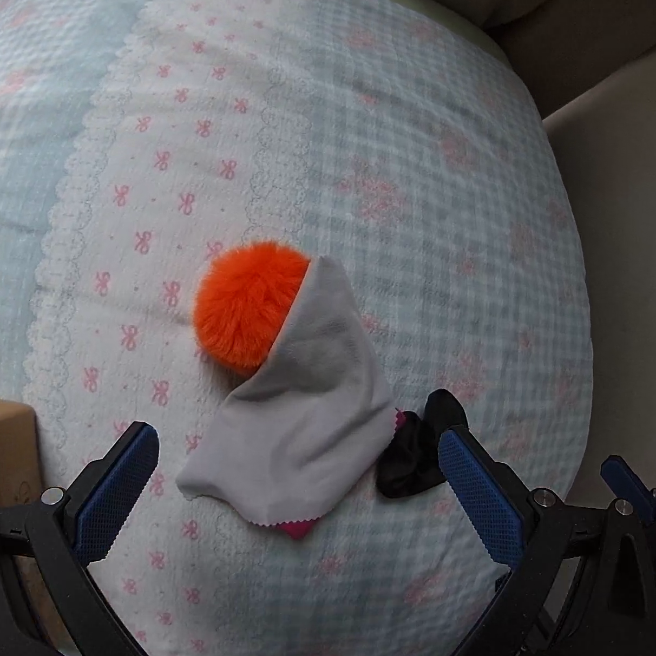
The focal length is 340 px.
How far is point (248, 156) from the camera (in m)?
0.210
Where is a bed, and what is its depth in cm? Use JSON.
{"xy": [354, 136], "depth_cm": 23.1}
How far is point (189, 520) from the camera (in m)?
0.185
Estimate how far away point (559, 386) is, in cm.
27.3
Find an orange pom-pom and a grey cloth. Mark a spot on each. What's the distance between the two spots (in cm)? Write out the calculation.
Orange pom-pom: pixel (246, 306), depth ≈ 15.2 cm
Grey cloth: pixel (300, 422), depth ≈ 16.7 cm
Difference across the image ≈ 6.3 cm
Depth difference = 16.7 − 15.2 = 1.5 cm
Straight-line distance = √(difference across the image² + depth difference²) = √(6.3² + 1.5²) = 6.5 cm
